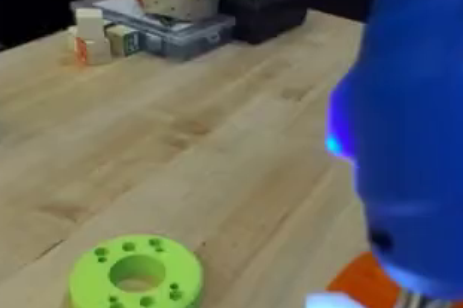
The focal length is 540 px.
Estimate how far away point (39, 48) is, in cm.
70.4
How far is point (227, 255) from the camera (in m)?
0.43
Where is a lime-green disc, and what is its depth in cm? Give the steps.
Pixel: (137, 274)
Opposite edges: (69, 287), (201, 287)
Apparent size = 201 - 69 = 132 px
Actual size ≈ 8.6 cm
Distance from the camera = focal length * actual size / apparent size = 540 * 8.6 / 132 = 35.2 cm
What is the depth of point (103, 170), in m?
0.50
